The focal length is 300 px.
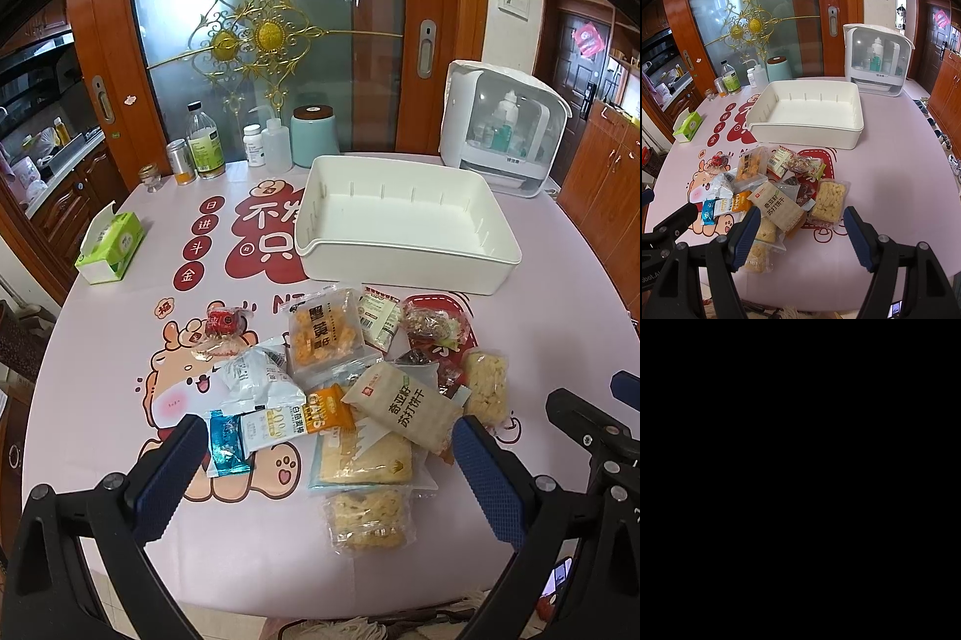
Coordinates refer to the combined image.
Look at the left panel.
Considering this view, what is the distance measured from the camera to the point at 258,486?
0.281m

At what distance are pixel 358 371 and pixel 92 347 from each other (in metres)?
0.416

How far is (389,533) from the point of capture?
22.0 cm

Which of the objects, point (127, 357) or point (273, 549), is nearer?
point (273, 549)

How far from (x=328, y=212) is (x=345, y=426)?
0.382 metres

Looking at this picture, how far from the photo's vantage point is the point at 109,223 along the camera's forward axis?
1.498 feet

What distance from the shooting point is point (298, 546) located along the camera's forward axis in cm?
24.3

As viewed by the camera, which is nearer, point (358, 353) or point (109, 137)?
point (358, 353)

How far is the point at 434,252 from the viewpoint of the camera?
0.346m

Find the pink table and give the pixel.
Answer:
(97,344)

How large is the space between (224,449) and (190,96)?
2.491ft

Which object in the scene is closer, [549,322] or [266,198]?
[549,322]

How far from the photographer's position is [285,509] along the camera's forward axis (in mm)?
267

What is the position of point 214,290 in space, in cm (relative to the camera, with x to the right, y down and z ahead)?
(-15.8, -4.5, 43.4)

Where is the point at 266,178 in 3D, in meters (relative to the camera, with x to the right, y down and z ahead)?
(-0.118, -0.311, 0.610)

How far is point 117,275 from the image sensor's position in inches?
17.79

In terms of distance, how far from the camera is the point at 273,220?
0.521 meters

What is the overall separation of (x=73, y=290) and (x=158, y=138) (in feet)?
1.412
